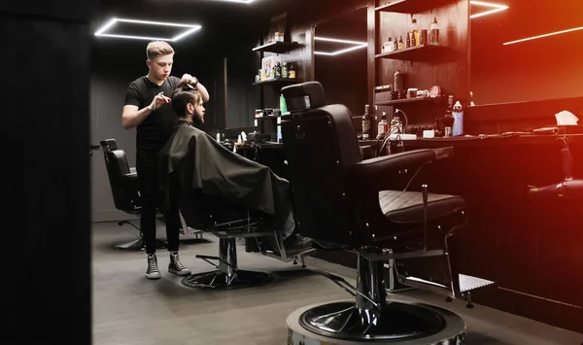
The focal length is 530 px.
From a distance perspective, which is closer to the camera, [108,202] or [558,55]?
[558,55]

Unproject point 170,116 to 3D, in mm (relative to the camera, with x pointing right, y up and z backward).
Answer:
(-820, 382, -3600)

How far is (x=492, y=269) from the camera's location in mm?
2900

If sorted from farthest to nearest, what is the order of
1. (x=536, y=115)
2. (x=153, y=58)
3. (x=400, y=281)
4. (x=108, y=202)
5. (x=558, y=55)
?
(x=108, y=202)
(x=558, y=55)
(x=153, y=58)
(x=536, y=115)
(x=400, y=281)

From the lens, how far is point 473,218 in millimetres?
2979

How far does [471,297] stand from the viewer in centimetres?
292

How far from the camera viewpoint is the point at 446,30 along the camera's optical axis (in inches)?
143

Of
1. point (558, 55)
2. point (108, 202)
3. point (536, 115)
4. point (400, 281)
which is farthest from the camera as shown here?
point (108, 202)

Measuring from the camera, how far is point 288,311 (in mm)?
2768

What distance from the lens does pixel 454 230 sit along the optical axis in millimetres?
1949

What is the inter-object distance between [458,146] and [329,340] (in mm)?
1303

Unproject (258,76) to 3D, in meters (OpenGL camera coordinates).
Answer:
(-0.36, 1.05, -5.81)

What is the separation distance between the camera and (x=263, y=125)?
5930mm

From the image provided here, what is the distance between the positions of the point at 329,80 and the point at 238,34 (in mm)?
1892

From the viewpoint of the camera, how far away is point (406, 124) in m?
3.80

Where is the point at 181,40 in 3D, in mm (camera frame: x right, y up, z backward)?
(-1541, 1847, -7422)

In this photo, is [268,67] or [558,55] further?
[268,67]

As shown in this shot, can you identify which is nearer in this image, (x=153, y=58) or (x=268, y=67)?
(x=153, y=58)

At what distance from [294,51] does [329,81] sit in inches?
24.7

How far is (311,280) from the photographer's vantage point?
348 centimetres

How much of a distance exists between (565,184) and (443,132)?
1.39m

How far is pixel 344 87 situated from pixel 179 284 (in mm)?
2337

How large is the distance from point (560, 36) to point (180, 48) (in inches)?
203
